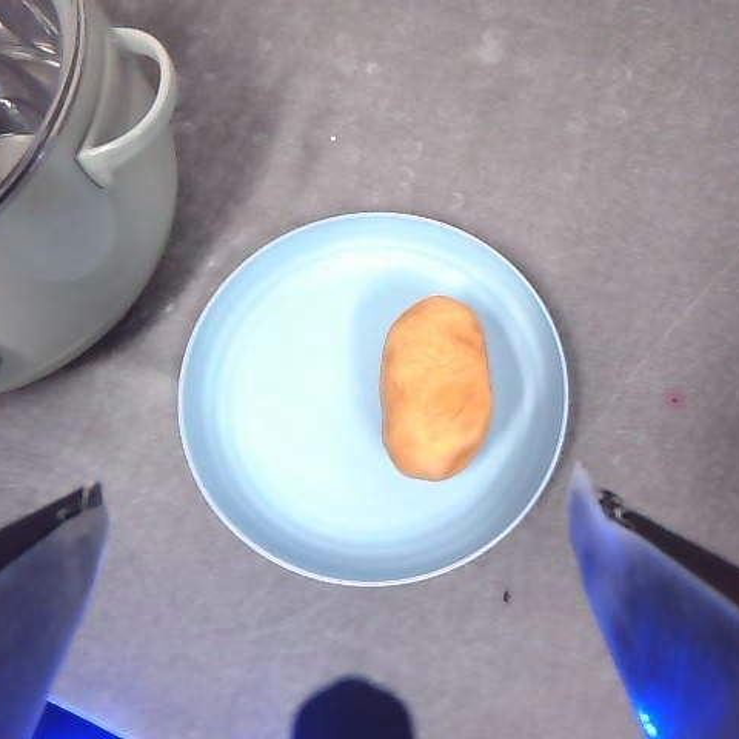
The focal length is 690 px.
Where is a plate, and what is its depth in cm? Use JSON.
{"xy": [282, 401], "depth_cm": 38.1}
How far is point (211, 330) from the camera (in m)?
0.383
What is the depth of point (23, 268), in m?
0.315
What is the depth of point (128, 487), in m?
0.380
